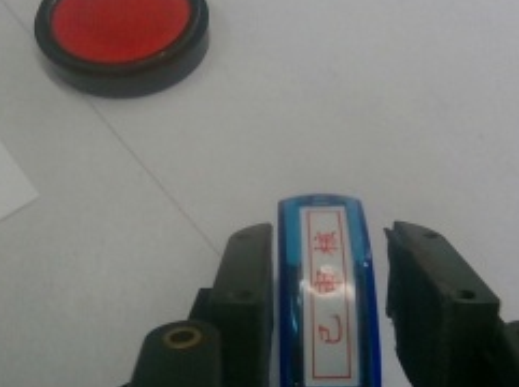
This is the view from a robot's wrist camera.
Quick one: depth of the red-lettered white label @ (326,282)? 8.4 centimeters
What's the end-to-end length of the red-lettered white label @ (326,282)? 3.2 centimeters
